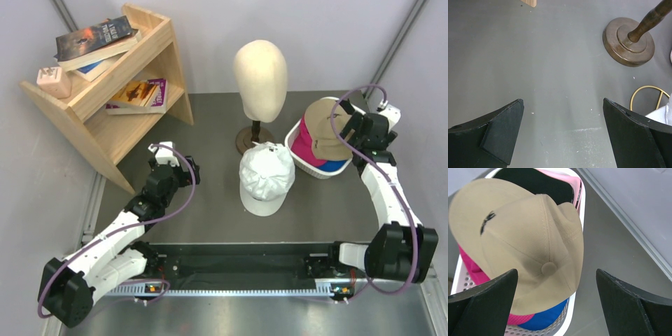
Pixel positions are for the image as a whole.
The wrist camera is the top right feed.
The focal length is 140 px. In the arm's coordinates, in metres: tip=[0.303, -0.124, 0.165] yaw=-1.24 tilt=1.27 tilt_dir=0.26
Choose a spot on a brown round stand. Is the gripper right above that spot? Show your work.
Brown round stand: pixel (629, 42)
Going straight down, the gripper lands at: (547, 119)
Error right in the image ≈ 0.206 m
Error up in the image ≈ 0.206 m
Image right, in the arm's axes = (cos(yaw), sin(yaw)) = (cos(-1.24), sin(-1.24)) = (0.325, -0.946)
Image up, in the arm's axes = (-sin(yaw), cos(yaw)) = (0.946, 0.325)
Move = error right · image right + error up · image up = 0.206 · (0.325, -0.946) + 0.206 · (0.946, 0.325) = (0.262, -0.128) m
New position = tip + move = (0.303, -0.124) + (0.262, -0.128) = (0.565, -0.252) m
Distance to move = √(0.262² + (-0.128)²) = 0.292 m
Lined up (within 0.02 m)? 0.292 ≥ 0.02, so no
